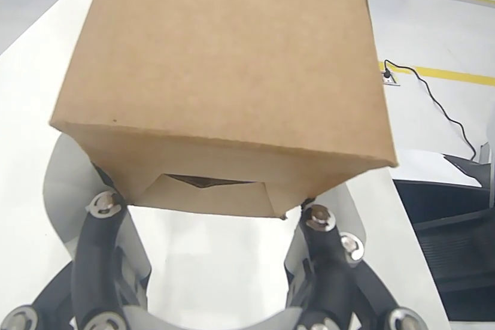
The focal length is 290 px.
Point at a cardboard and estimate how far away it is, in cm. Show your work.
Position in the image: (222, 83)
Edges: (73, 52), (382, 92)
Apparent size = √((382 − 73)² + (92 − 52)²) = 312 px
Actual size ≈ 8.1 cm
Distance from the camera = focal length × actual size ÷ apparent size = 290 × 8.1 ÷ 312 = 7.5 cm
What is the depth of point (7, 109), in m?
0.374
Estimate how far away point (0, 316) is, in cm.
21.7
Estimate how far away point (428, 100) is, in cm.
152.5
